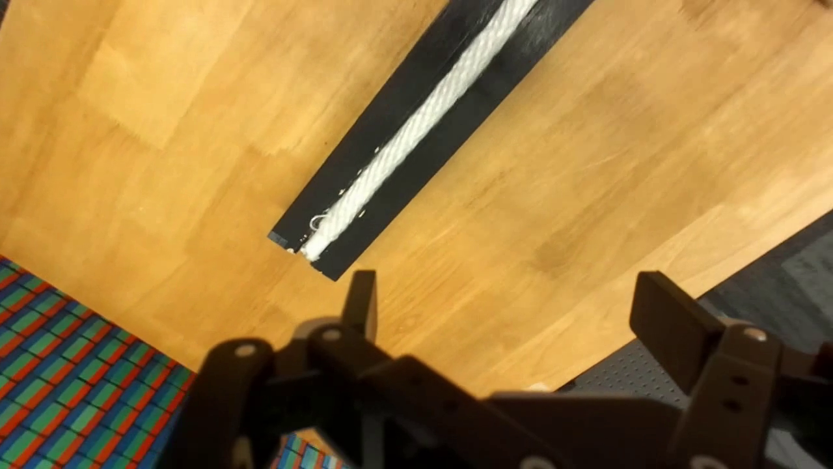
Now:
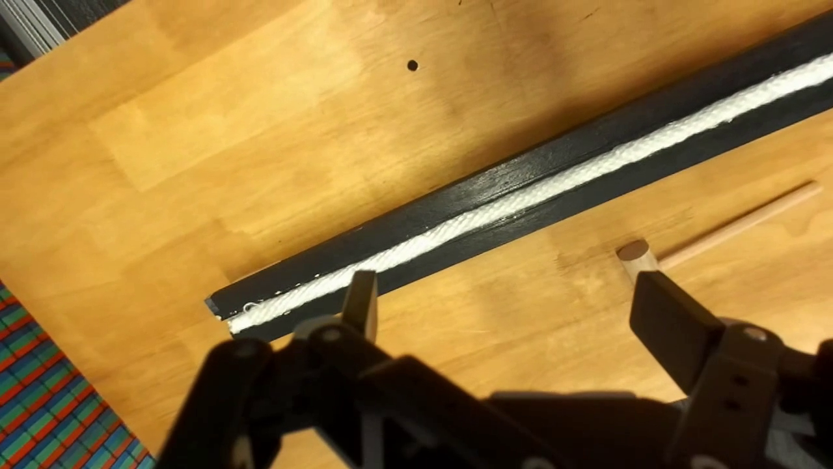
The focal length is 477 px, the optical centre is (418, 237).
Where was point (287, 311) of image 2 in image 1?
[360, 211]
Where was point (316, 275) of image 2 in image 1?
[375, 149]
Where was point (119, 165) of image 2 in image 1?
[127, 128]
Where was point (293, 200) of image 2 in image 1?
[319, 83]
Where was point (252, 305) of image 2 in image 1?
[319, 218]
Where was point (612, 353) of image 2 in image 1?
[806, 115]
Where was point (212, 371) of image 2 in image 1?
on the gripper
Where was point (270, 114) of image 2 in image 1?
out of view
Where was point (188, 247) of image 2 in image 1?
[235, 194]
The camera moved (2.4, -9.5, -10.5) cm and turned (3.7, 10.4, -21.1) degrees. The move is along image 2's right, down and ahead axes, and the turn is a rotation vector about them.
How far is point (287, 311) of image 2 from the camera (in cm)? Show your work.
Same point in image 1: (360, 211)
Lens distortion: small
Corrected for the turn = (360, 211) rotated by (-3.7, -10.4, 21.1) degrees = (280, 205)
Parallax in y = 205 - 311 = -106 px
Pixels from centre = 205 - 237 = -32 px
Depth = (focal length * move down - pixels from centre * move ahead) / parallax = (477 * (-9.5) - (-32) * (-10.5)) / (-106) = (-4531.5 - 336) / (-106) = -4867.5 / (-106) = 45.9 cm
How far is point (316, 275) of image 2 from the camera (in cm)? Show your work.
Same point in image 1: (375, 149)
Lens distortion: small
Corrected for the turn = (375, 149) rotated by (-3.7, -10.4, 21.1) degrees = (318, 152)
Parallax in y = 152 - 275 = -123 px
Pixels from centre = 152 - 237 = -85 px
Depth = (focal length * move down - pixels from centre * move ahead) / parallax = (477 * (-9.5) - (-85) * (-10.5)) / (-123) = (-4531.5 - 892.5) / (-123) = -5424 / (-123) = 44.1 cm
